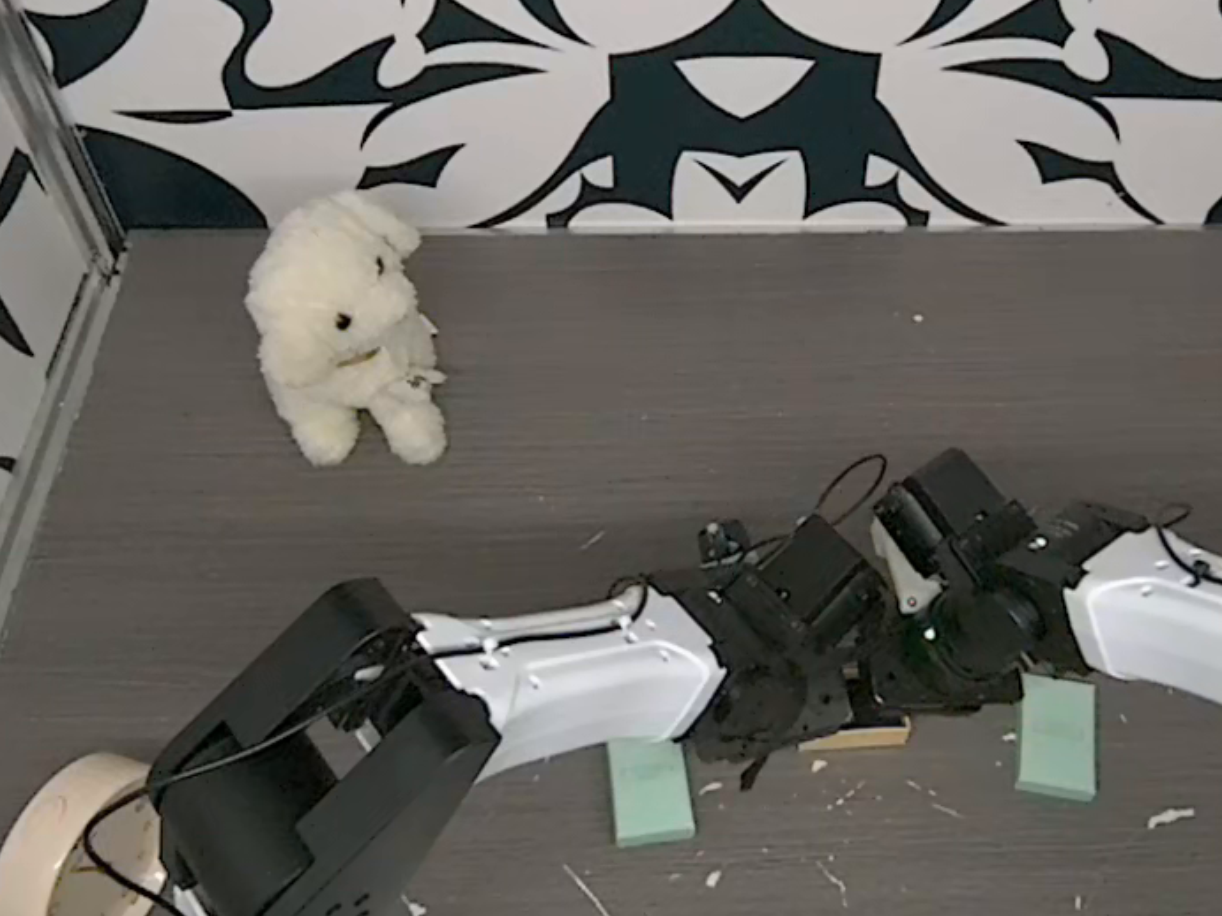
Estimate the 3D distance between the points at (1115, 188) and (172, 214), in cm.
87.8
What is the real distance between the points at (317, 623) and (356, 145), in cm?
75.0
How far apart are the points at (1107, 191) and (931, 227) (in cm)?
16.4
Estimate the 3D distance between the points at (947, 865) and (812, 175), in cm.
61.7
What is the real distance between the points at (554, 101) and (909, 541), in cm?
56.9
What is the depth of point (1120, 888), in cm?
87.2
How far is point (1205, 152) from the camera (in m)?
1.215
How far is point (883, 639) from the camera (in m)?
0.824
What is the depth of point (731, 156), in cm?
121.6
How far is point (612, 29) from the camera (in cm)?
111.2
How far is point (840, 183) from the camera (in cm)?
123.7
